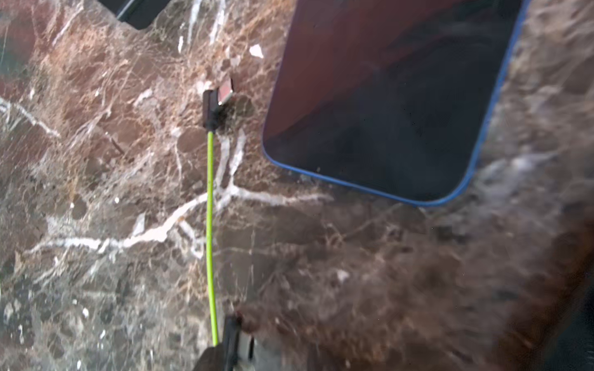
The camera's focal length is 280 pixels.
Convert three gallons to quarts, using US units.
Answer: Three US gallons equal 12 quarts.
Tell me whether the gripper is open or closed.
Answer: Closed on the cable
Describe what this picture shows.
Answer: A gripper at the bottom edge holds a thin lime-green cable with a black plug, next to a dark-screened phone with a blue edge on a brown marbled surface with white veins.
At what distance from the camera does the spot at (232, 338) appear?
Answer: roughly 10.8 centimeters
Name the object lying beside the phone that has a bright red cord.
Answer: A cable, but its cord is lime green
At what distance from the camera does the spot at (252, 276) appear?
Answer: roughly 11.4 centimeters
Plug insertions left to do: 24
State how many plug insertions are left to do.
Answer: 24 plug insertions
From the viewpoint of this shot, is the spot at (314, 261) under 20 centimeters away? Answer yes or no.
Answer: yes
